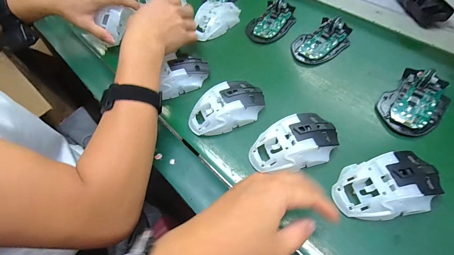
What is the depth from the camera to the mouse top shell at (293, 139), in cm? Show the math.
Edges: (248, 151), (336, 134)
Real size across the line of sight ≈ 11.4 cm
Size in pixels = √((336 − 248)² + (151 − 134)²) = 90 px
Focal length ≈ 250 px
Distance from the camera = focal length × real size / size in pixels = 250 × 11.4 / 90 = 31.7 cm
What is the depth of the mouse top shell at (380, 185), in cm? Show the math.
Edges: (332, 197), (439, 175)
Real size across the line of sight ≈ 12.1 cm
Size in pixels = √((439 − 332)² + (197 − 175)²) = 109 px
Distance from the camera = focal length × real size / size in pixels = 250 × 12.1 / 109 = 27.8 cm
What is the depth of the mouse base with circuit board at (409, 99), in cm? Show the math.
Edges: (439, 76), (390, 129)
Real size across the line of sight ≈ 9.8 cm
Size in pixels = √((439 − 390)² + (129 − 76)²) = 72 px
Distance from the camera = focal length × real size / size in pixels = 250 × 9.8 / 72 = 34.0 cm
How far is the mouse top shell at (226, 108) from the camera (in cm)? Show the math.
Edges: (188, 123), (262, 92)
Real size across the line of sight ≈ 11.6 cm
Size in pixels = √((262 − 188)² + (123 − 92)²) = 80 px
Distance from the camera = focal length × real size / size in pixels = 250 × 11.6 / 80 = 36.2 cm
